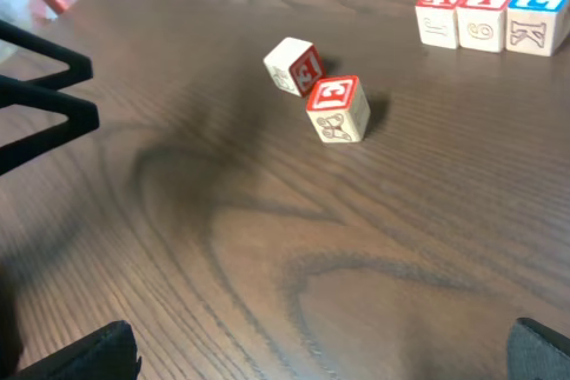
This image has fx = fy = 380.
1. Does the red-and-white block at (490, 34) sit on the left-hand side of the gripper in this picture?
Nope.
2. To line the hand up with the cube at (539, 18), how far left or right, and how far up or down (millimetres)? Count right and down as positive.
128, -81
3. Project the fingertip-to-cube at (539, 18) vector onto the approach axis: how long is it (millimetres)?
174
4. From the gripper's perspective, how far above or below its aim is the red-and-white block at (490, 34) (millimetres)? Positive means down.
-72
5. Looking down the gripper's axis, how far ahead of the tips is the red-and-white block at (490, 34) (millimetres)?
197
